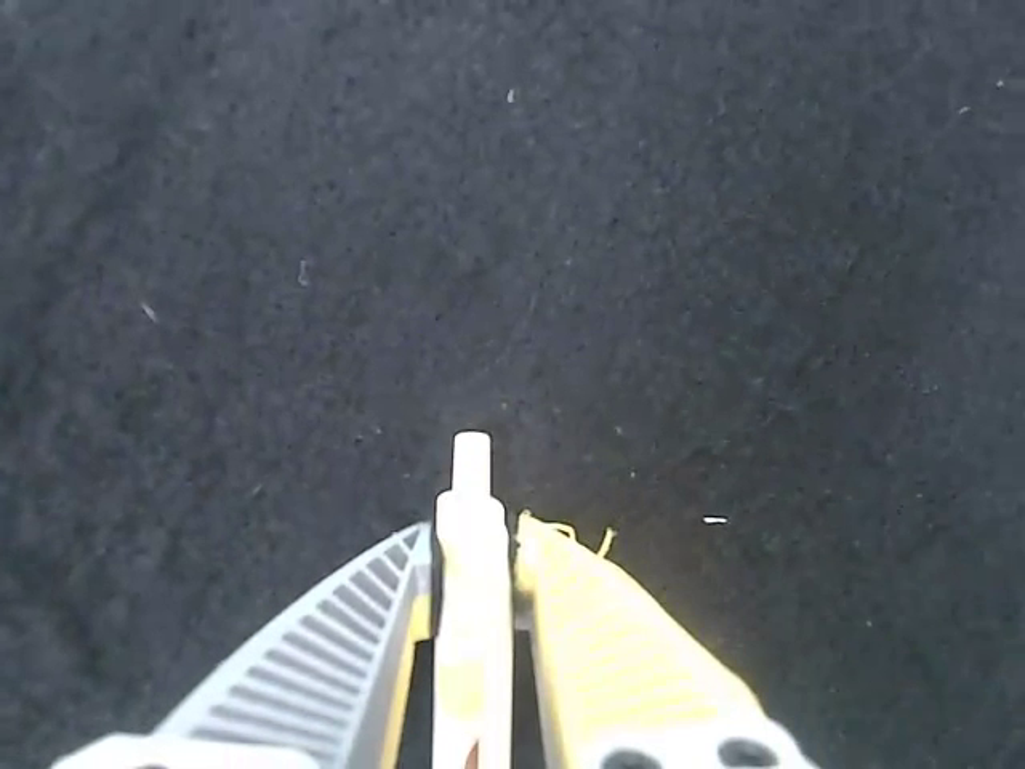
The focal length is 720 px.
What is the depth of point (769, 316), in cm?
13.3
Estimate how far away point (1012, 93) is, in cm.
13.2
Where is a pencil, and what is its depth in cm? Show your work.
Position in the image: (471, 531)
Endpoints: (441, 599), (511, 599)
Size in pixels = 511 - 441 = 70 px
Real size: about 1.1 cm
Distance from the camera = focal length * real size / size in pixels = 720 * 1.1 / 70 = 11.3 cm
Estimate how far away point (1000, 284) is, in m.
0.14
